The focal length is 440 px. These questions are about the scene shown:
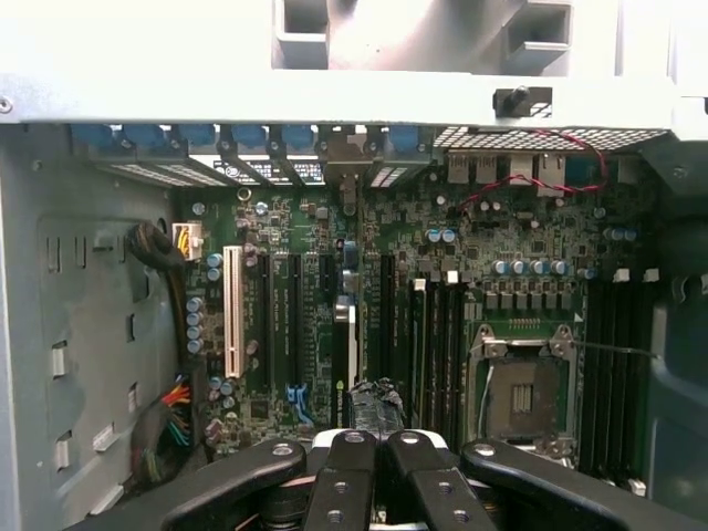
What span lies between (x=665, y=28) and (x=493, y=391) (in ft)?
0.94

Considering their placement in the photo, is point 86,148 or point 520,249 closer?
point 86,148

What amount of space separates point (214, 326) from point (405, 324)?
12.9 centimetres

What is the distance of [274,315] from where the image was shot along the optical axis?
294mm

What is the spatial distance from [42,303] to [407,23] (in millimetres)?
275

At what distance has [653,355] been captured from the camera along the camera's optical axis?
303 millimetres

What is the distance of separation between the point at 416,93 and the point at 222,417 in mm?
250

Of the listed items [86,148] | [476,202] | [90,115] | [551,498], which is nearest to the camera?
[551,498]

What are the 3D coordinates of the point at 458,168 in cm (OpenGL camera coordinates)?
(6.7, 6.4, -27.5)

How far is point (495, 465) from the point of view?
0.10 meters

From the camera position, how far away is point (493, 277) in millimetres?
296

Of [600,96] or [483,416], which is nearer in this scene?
[600,96]

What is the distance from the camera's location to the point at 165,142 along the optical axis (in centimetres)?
17.8

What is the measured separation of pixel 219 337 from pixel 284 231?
0.277ft

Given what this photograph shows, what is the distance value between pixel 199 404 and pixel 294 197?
14.8 centimetres

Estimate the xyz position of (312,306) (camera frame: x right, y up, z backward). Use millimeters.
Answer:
(-27, -25, -296)

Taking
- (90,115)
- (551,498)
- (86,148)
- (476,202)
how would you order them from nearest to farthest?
(551,498)
(90,115)
(86,148)
(476,202)

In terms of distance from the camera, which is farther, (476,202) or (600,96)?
(476,202)

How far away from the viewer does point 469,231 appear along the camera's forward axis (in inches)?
11.55

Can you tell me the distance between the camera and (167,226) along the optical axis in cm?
28.1

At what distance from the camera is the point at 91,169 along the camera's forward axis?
0.639 ft

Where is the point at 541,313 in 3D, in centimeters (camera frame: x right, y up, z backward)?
(13.0, -3.0, -29.9)

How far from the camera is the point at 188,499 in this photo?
81mm
